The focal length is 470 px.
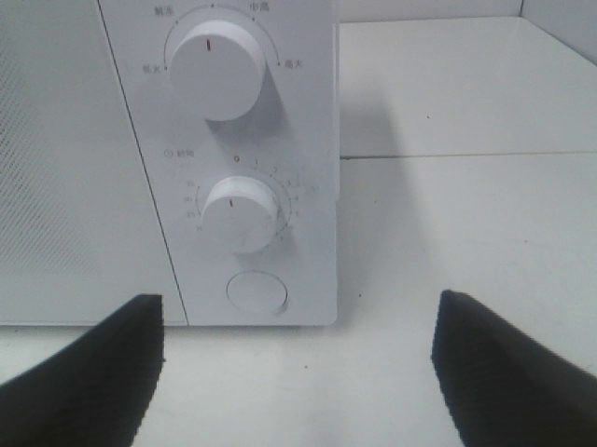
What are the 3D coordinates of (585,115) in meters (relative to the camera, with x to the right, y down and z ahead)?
(0.337, -0.106, 0.552)

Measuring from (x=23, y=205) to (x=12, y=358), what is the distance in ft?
0.378

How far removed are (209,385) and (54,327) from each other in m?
0.121

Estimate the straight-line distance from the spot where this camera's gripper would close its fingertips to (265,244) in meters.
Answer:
0.111

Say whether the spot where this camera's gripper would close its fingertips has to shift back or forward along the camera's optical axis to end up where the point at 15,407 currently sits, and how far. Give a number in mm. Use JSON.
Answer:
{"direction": "back", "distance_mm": 52}

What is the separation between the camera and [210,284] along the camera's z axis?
268mm

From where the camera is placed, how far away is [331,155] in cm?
21.8

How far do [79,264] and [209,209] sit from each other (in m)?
0.099

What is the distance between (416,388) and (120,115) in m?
0.214

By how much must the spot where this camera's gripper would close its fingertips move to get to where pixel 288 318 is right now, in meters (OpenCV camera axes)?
(-0.006, 0.037, 0.161)

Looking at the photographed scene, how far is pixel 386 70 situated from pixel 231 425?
598 millimetres

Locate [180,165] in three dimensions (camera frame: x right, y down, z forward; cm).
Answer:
(-5.7, -2.0, 22.5)

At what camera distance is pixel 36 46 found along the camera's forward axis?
0.197 metres

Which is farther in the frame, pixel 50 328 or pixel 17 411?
pixel 50 328

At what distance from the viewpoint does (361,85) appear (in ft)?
2.207

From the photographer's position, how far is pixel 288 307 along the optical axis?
276mm

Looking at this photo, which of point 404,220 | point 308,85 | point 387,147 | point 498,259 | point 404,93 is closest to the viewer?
point 308,85

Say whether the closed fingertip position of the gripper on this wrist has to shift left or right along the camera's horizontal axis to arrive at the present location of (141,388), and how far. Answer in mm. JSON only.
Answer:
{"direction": "left", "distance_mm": 35}

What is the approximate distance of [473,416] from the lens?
3.94 inches

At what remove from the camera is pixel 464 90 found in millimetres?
635

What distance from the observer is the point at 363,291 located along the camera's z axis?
33.2 centimetres

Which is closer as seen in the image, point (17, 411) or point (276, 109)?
point (17, 411)

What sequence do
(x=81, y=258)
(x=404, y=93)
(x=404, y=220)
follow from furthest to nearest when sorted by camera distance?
(x=404, y=93) > (x=404, y=220) > (x=81, y=258)

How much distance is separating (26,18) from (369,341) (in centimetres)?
24.8

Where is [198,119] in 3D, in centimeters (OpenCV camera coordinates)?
(-4.5, -3.9, 21.1)

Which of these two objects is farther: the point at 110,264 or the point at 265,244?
the point at 110,264

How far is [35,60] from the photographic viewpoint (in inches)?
7.91
